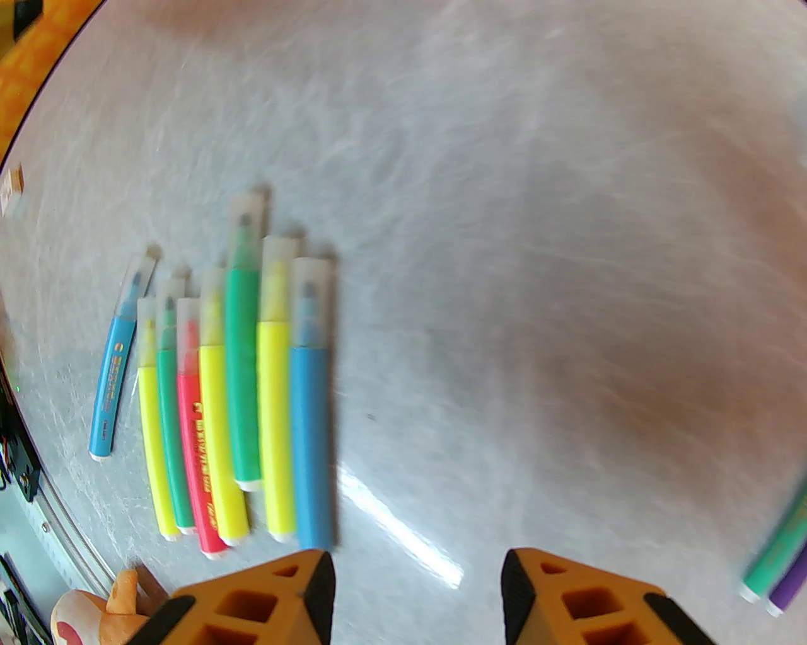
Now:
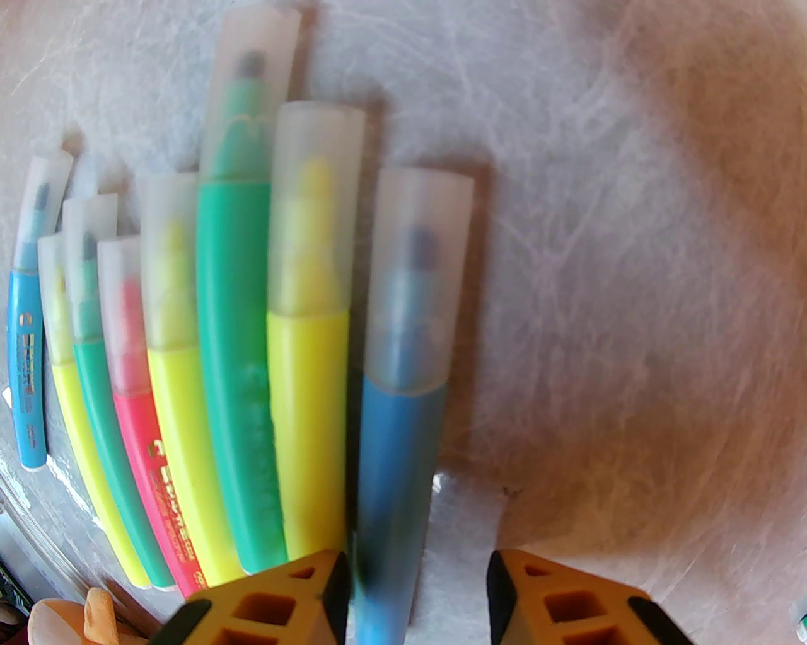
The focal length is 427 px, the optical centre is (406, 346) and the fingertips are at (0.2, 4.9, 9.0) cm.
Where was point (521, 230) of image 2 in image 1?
[354, 280]
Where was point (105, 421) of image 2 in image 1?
[168, 396]
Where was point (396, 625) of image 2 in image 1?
[320, 529]
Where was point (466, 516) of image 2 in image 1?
[350, 435]
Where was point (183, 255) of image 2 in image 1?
[219, 303]
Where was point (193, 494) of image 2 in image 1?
[213, 429]
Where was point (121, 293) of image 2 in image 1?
[187, 324]
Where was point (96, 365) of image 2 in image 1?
[168, 362]
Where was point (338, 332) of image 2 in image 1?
[286, 330]
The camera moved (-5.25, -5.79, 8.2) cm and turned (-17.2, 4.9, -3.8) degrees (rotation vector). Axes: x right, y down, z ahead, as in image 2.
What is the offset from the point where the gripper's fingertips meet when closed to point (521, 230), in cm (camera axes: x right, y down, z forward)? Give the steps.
Match in image 1: (354, 280)
Lens distortion: small
With the camera's turn undone = (354, 280) rotated by (17.2, -4.9, 3.8) degrees = (319, 131)
Parallax in x = 319 - 521 = -202 px
Pixels from centre = 319 - 406 = -87 px
Depth = (focal length * move right - pixels from centre * move ahead) / parallax = (427 * (-5.25) - (-87) * 8.2) / (-202) = (-2241.75 - (-713.4)) / (-202) = -1528.35 / (-202) = 7.6 cm
Right of the camera ≈ 2.2 cm
Down from the camera ≈ -2.2 cm
Offset = (right, down, depth) - fingertips = (2.2, -2.2, 7.6) - (0.2, 4.9, 9.0) = (2.0, -7.1, -1.4) cm
Between the fingers? no
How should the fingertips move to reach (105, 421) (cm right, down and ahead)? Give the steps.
Match in image 1: (168, 396)
Lens distortion: small
With the camera's turn undone = (168, 396) rotated by (17.2, -4.9, 3.8) degrees = (114, 247)
Parallax in y = 247 - 421 = -174 px
Pixels from centre = 247 - 346 = -99 px
Depth = (focal length * move down - pixels from centre * move ahead) / parallax = (427 * (-5.79) - (-99) * 8.2) / (-174) = (-2472.33 - (-811.8)) / (-174) = -1660.53 / (-174) = 9.5 cm
Right of the camera ≈ -8.6 cm
Down from the camera ≈ 2.1 cm
Offset = (right, down, depth) - fingertips = (-8.6, 2.1, 9.5) - (0.2, 4.9, 9.0) = (-8.8, -2.8, 0.5) cm
Between the fingers? no
